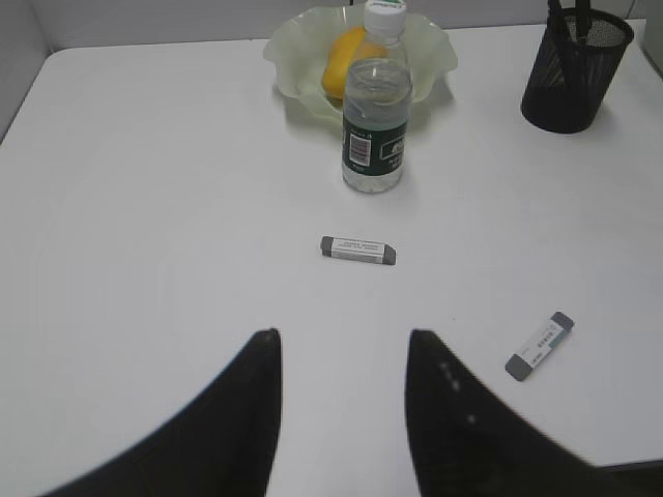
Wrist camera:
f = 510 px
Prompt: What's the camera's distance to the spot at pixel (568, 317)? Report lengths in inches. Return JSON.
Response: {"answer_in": 15.8}

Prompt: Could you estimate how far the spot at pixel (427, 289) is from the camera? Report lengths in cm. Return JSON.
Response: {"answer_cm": 41.7}

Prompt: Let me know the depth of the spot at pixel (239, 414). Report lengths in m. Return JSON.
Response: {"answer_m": 0.082}

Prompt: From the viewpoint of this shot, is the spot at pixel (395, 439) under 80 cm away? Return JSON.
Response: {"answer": true}

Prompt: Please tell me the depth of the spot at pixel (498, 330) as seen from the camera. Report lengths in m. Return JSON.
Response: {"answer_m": 0.392}

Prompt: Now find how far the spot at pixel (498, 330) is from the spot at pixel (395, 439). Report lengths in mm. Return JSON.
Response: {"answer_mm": 118}

